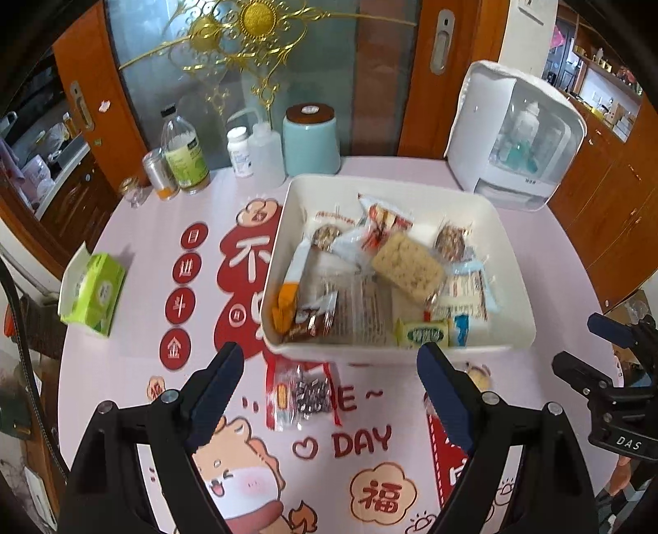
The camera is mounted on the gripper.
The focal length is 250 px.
depth of point [244, 381] - 0.284 metres
camera-to-point [341, 385] distance - 0.285 metres
camera range to point [144, 126] - 0.382 metres
point [485, 246] observed depth - 0.344 metres
point [343, 81] z distance from camera - 0.406 metres
point [525, 241] depth (from camera) - 0.407 metres
